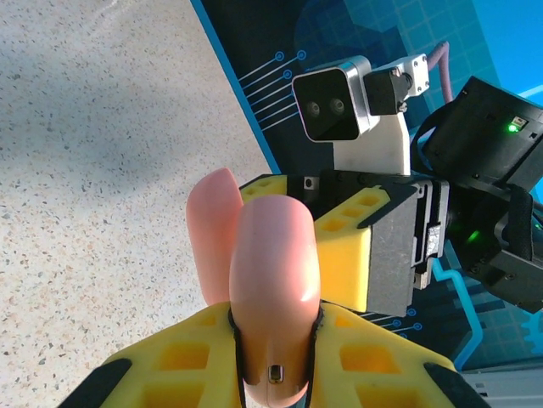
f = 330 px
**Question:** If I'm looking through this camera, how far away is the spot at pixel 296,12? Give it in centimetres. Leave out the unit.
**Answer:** 59.8

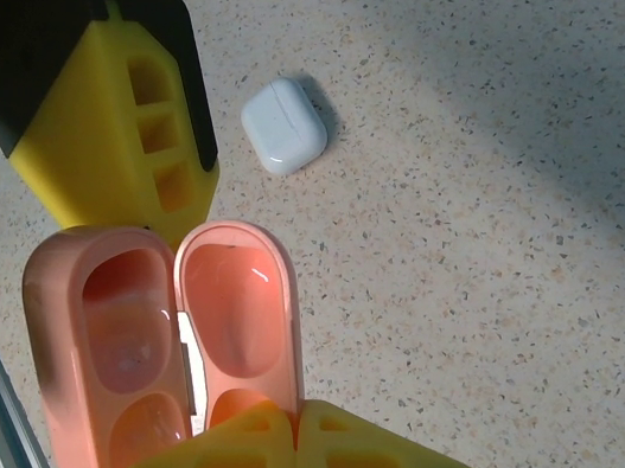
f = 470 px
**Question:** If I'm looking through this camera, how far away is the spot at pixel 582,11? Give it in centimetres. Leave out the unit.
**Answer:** 25.2

